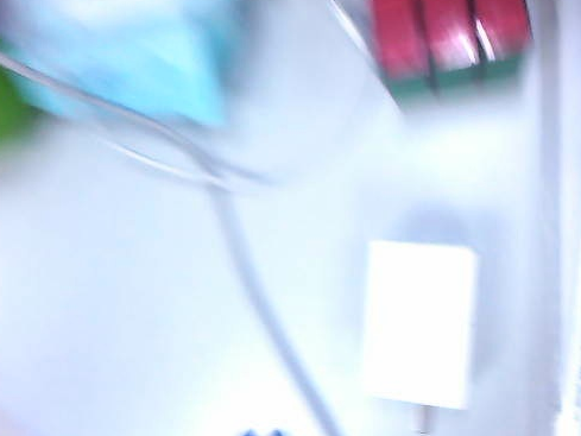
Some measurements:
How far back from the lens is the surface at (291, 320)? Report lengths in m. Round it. 0.28 meters
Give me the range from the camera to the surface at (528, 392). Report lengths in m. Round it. 0.24 meters
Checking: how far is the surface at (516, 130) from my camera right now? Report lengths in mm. 249 millimeters
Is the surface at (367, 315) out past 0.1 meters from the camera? Yes
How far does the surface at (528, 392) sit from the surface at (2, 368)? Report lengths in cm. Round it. 31 centimeters
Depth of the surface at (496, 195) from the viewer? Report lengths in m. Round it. 0.25 meters
